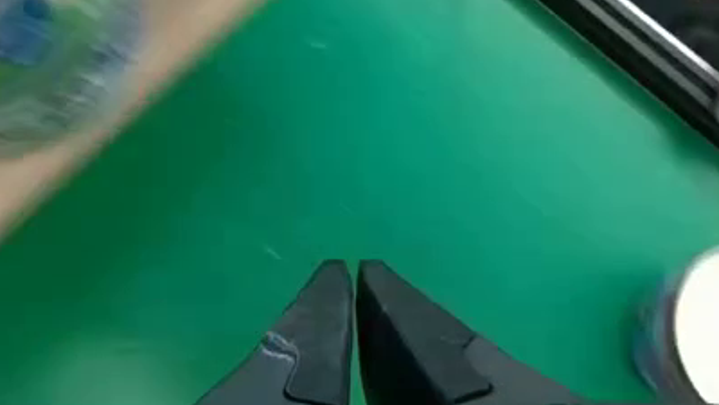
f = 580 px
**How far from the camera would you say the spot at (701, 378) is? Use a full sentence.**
By my estimate, the spot at (701, 378) is 27.1 cm from the camera.

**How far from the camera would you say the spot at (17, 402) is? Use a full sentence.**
By my estimate, the spot at (17, 402) is 26.2 cm from the camera.

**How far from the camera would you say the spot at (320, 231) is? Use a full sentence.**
By my estimate, the spot at (320, 231) is 30.5 cm from the camera.

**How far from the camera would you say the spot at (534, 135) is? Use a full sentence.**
By my estimate, the spot at (534, 135) is 33.8 cm from the camera.

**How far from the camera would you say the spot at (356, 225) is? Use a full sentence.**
By my estimate, the spot at (356, 225) is 30.9 cm from the camera.

